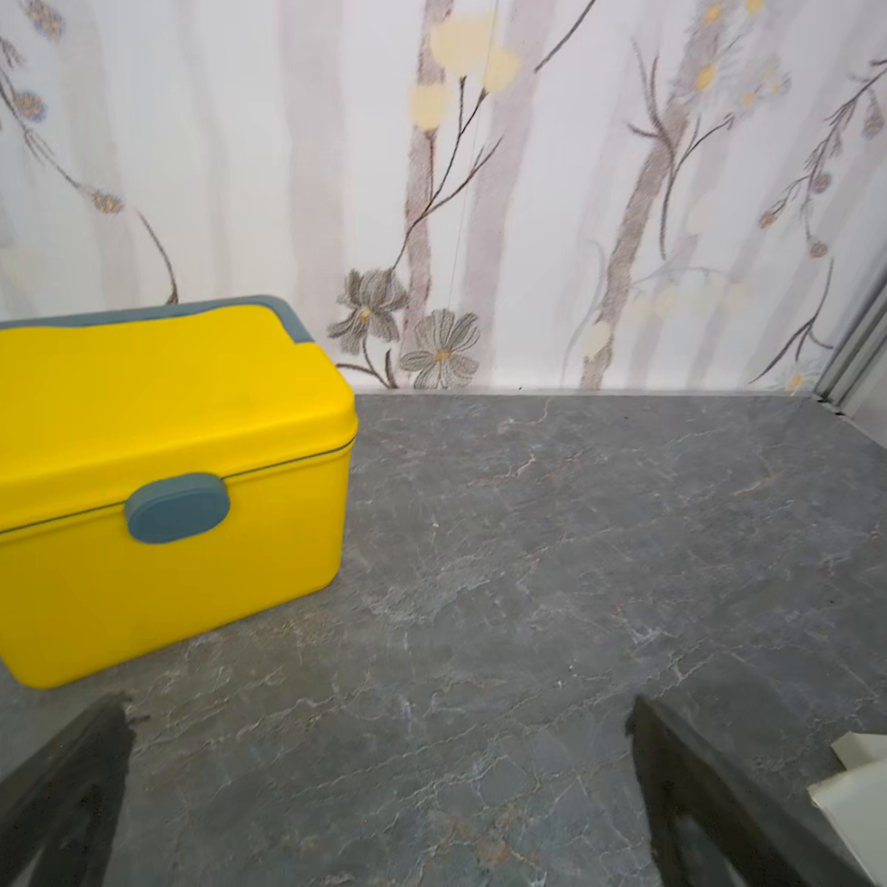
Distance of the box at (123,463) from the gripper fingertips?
18.2 cm
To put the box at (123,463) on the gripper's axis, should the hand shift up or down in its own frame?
Down
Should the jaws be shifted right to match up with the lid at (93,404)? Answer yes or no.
No
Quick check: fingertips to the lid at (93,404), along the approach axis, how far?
16.6 cm
